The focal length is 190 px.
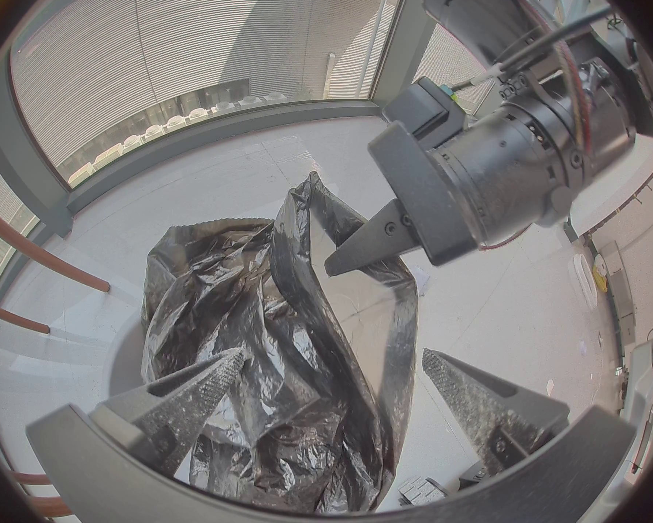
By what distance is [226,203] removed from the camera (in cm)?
44.0

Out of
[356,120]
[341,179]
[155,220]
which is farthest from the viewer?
[356,120]

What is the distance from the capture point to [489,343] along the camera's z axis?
0.410 meters

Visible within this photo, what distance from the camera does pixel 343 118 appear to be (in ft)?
2.385

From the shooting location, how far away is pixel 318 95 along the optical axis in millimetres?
652

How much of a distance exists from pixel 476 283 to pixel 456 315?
0.149 m

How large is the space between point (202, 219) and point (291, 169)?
11.22 inches

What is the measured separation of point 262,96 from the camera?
54.7cm

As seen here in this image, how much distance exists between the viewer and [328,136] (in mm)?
635

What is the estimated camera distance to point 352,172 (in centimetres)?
56.9

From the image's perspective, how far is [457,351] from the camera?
1.279ft

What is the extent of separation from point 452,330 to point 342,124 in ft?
2.755

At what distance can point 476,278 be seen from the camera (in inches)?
19.37

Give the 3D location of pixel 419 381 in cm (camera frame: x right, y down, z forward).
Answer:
(20.4, 26.5, 35.2)

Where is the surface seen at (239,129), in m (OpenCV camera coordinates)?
(-0.308, -0.468, 0.553)

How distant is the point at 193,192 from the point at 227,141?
0.819 ft

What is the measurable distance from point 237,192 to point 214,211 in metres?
0.079

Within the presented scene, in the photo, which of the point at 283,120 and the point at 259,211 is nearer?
the point at 259,211

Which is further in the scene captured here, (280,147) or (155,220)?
(280,147)

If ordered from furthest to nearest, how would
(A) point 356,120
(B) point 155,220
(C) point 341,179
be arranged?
1. (A) point 356,120
2. (C) point 341,179
3. (B) point 155,220

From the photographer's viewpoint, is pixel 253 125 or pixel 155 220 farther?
pixel 253 125

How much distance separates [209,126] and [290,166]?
0.340m

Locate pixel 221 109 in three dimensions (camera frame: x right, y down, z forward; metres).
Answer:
(-0.373, -0.541, 0.512)
